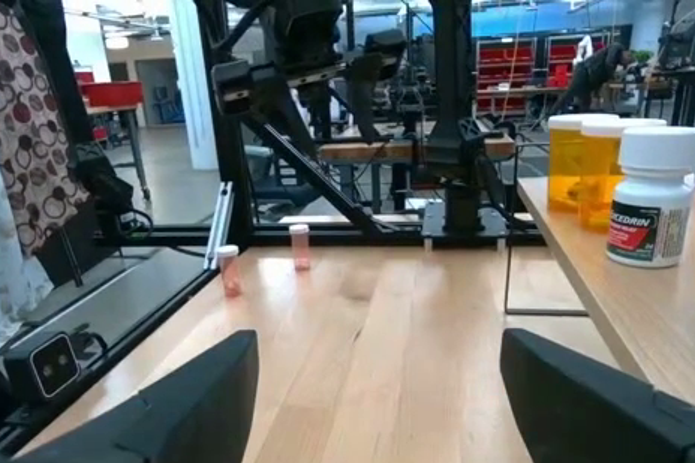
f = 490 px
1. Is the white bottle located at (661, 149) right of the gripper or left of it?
right
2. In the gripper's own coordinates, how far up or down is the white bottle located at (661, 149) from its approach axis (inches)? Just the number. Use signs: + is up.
1.2
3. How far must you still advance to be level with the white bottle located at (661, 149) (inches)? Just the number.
5.4
